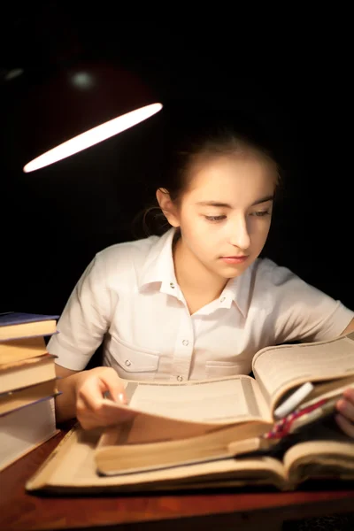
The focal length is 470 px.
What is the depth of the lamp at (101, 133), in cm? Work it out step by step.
Edge pixels: (22, 171), (161, 103)
True size across the view ~ 23.2 cm
Size in pixels = sqrt((161 - 22)**2 + (171 - 103)**2) = 155 px
Depth = focal length * true size / size in pixels = 470 * 23.2 / 155 = 70.3 cm
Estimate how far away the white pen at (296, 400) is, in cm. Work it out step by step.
Edge pixels: (274, 418), (312, 384)
True size across the view ~ 7.1 cm
Size in pixels = sqrt((312 - 274)**2 + (418 - 384)**2) = 51 px
Depth = focal length * true size / size in pixels = 470 * 7.1 / 51 = 65.4 cm
